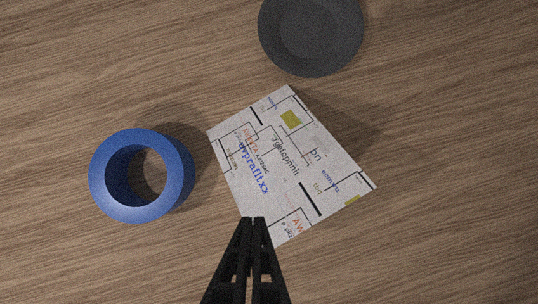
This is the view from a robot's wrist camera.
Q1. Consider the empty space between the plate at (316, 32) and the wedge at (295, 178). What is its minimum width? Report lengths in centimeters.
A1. About 1.8 cm.

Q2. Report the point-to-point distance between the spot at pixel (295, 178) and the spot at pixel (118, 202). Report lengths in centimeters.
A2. About 21.5 cm.

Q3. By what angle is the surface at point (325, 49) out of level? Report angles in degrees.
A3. About 1°.

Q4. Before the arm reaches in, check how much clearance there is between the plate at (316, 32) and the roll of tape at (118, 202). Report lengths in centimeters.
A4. About 16.6 cm.

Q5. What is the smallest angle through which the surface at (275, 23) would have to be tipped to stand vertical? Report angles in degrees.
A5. About 62°.

